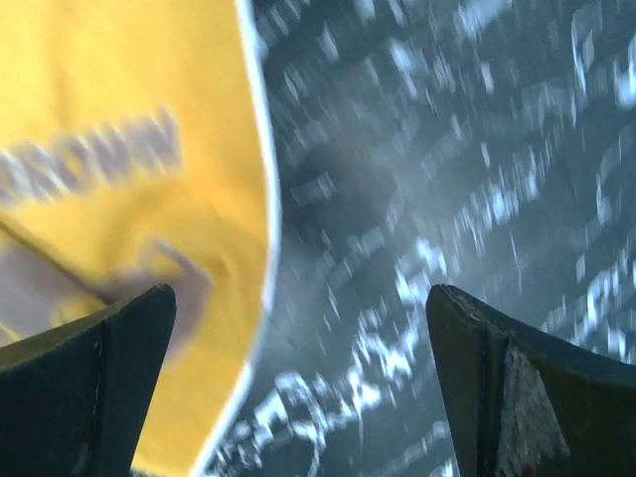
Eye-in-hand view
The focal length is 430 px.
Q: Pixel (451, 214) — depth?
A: It's about 0.289 m away.
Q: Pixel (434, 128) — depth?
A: It's about 0.281 m away.
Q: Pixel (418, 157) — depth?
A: It's about 0.284 m away.
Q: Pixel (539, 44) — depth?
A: It's about 0.271 m away.
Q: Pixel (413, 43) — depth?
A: It's about 0.274 m away.
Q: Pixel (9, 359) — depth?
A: It's about 0.082 m away.
